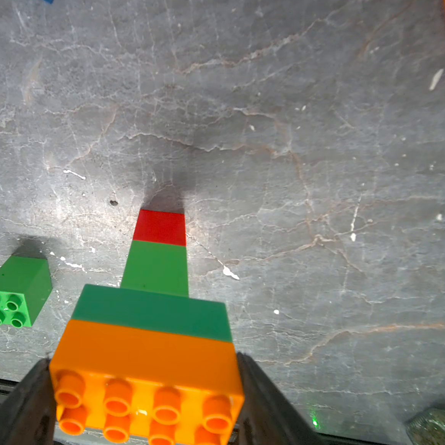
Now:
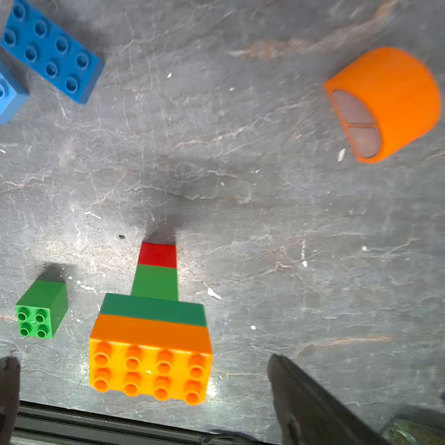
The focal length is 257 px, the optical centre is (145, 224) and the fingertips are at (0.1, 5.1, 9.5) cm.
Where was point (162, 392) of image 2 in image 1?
[163, 443]
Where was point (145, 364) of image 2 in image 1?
[137, 404]
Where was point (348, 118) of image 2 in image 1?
out of view
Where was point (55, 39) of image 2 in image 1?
out of view
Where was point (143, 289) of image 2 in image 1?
[139, 277]
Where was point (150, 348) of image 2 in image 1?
[144, 382]
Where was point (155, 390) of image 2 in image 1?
[152, 438]
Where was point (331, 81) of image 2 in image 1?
out of view
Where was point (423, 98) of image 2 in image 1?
out of view
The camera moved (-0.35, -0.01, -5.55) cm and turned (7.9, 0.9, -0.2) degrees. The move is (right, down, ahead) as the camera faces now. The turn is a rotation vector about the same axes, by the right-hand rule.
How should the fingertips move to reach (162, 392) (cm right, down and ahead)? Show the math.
Match in image 1: (163, 443)
Lens distortion: small
Corrected for the turn = (163, 443) rotated by (-7.9, -0.9, 0.2) degrees = (160, 513)
Parallax in y = 513 - 392 = 121 px
Pixels from centre = 513 - 224 = 289 px
Depth = (focal length × move down - pixels from centre × move ahead) / parallax = (257 × (-0.01) - 289 × (-5.55)) / 121 = (-2.57 - (-1603.95)) / 121 = 1601.38 / 121 = 13.2 cm
Right of the camera ≈ 0.9 cm
Down from the camera ≈ 8.1 cm
From the fingertips = (right, down, depth) - fingertips = (0.9, 8.1, 13.2) - (0.1, 5.1, 9.5) = (0.8, 3.0, 3.7) cm
Between the fingers? no
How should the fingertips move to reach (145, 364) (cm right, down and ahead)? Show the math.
Match in image 1: (137, 404)
Lens distortion: small
Corrected for the turn = (137, 404) rotated by (-7.9, -0.9, 0.2) degrees = (131, 463)
Parallax in y = 463 - 364 = 99 px
Pixels from centre = 463 - 224 = 239 px
Depth = (focal length × move down - pixels from centre × move ahead) / parallax = (257 × (-0.01) - 239 × (-5.55)) / 99 = (-2.57 - (-1326.45)) / 99 = 1323.88 / 99 = 13.4 cm
Right of the camera ≈ 0.0 cm
Down from the camera ≈ 6.8 cm
From the fingertips = (right, down, depth) - fingertips = (0.0, 6.8, 13.4) - (0.1, 5.1, 9.5) = (-0.1, 1.7, 3.9) cm
Between the fingers? no
